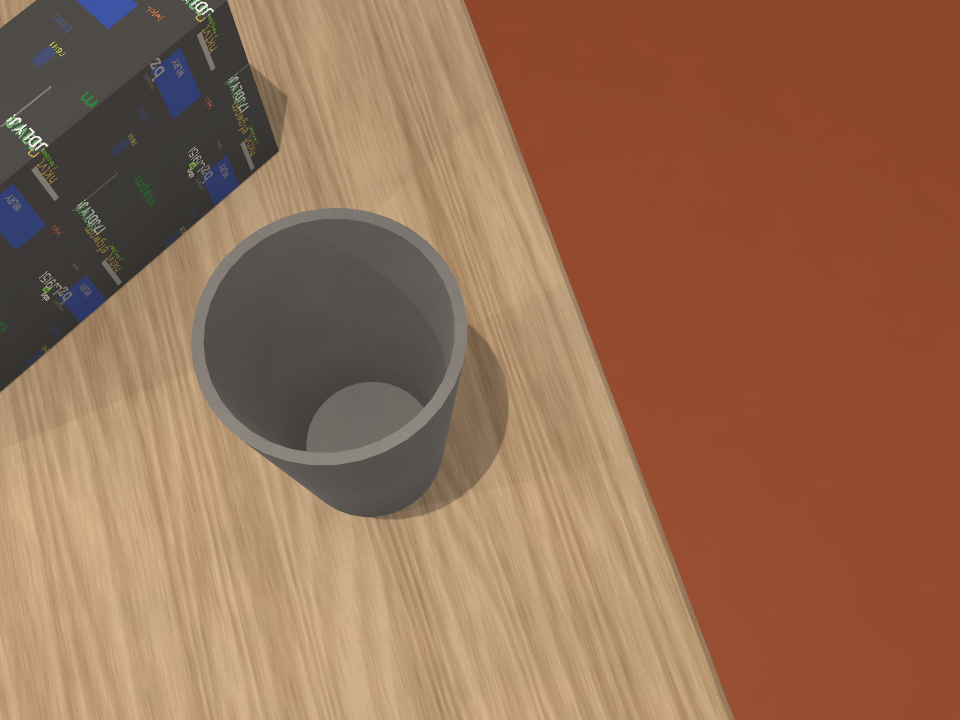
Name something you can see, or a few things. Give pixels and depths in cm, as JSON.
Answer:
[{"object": "cup", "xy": [336, 354], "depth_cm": 35.8}]

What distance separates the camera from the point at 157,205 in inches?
14.92

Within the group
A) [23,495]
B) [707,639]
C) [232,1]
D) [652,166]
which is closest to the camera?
[23,495]

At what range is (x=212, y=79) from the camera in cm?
35.5

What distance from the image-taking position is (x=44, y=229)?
1.125ft

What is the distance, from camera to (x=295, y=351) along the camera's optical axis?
34.2cm

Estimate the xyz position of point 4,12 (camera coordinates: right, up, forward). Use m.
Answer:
(-0.177, 0.129, 0.436)

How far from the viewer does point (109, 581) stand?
0.363 metres

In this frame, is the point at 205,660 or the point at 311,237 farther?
the point at 205,660

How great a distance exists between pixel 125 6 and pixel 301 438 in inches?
5.40

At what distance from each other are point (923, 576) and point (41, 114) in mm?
1168

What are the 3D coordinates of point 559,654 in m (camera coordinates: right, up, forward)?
(0.024, -0.089, 0.353)

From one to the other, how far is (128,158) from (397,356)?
10.0 centimetres

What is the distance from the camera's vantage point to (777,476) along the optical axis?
51.82 inches

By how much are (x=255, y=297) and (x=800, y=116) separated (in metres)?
1.289

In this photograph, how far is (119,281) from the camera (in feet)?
1.289

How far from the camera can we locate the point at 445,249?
40.0 cm

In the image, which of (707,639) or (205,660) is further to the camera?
(707,639)
